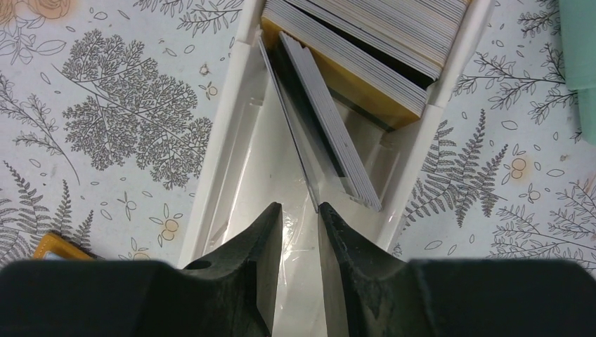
Operator: How much larger is the depth of point (x=11, y=161) than that of point (x=552, y=48) (centimeters)?
Robot: 2.8 centimetres
Operator: Which would the camera see as farther away: point (x=385, y=57) or point (x=169, y=168)?
Robot: point (x=169, y=168)
Operator: From the camera, how far is point (x=530, y=198) (centimeters)?
Robot: 20.0 centimetres
Operator: camera to point (x=557, y=55) distance pls
Give it in centimeters.
Robot: 18.3 centimetres
Operator: Say how far point (x=11, y=161) is from point (x=530, y=198). Give it in centimeters.
Robot: 35.7 centimetres
Operator: Guess how far point (x=174, y=160) is from the lens. Give it in centimeters.
Robot: 20.6 centimetres
